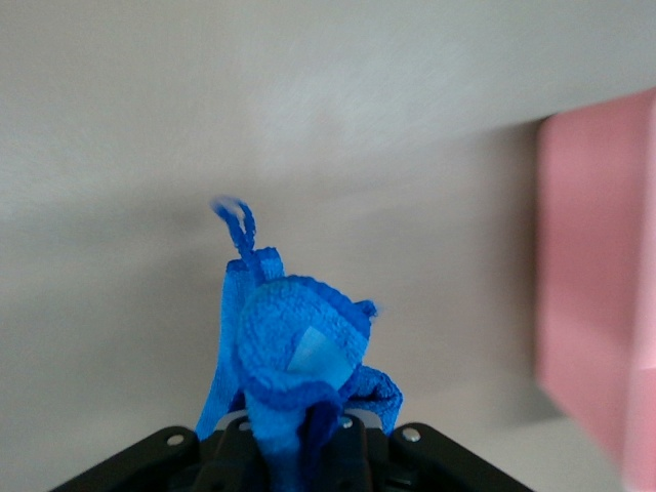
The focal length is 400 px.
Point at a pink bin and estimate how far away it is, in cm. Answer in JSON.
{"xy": [598, 149], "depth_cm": 22.1}
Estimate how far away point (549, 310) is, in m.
0.286
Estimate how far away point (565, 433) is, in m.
0.328
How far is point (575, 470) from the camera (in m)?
0.339
